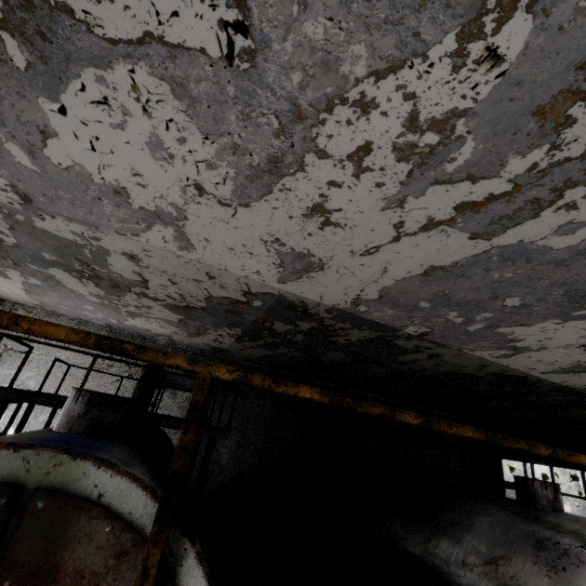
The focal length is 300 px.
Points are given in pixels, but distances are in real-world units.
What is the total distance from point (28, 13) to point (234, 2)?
6.03 ft

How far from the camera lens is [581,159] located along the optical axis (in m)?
2.79

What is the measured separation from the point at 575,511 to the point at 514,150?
2812 cm

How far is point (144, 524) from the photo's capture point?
2320 millimetres

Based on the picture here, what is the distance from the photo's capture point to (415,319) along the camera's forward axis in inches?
263

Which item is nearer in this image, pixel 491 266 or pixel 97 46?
pixel 97 46

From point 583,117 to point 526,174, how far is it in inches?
23.9

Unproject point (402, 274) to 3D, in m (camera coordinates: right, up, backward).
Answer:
(1.88, 0.31, -5.11)

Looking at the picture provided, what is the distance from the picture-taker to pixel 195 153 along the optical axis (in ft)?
11.7

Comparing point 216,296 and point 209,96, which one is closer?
point 209,96

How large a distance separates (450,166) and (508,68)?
93cm

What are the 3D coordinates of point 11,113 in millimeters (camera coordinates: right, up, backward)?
(-3286, 2105, -3496)

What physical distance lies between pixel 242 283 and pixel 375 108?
178 inches

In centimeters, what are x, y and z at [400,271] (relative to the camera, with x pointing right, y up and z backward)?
(182, 37, -502)

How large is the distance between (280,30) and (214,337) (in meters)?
10.2

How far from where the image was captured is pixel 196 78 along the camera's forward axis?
9.04ft

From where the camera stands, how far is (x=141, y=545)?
2.24 meters

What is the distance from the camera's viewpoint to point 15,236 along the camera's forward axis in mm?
6495

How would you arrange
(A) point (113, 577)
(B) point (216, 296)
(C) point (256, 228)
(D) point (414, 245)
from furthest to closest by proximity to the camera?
(B) point (216, 296) > (C) point (256, 228) > (D) point (414, 245) > (A) point (113, 577)

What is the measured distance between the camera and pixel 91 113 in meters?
3.31

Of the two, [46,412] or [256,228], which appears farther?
[46,412]

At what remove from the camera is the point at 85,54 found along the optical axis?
2.74 metres

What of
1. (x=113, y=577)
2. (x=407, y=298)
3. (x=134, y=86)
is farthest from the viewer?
(x=407, y=298)
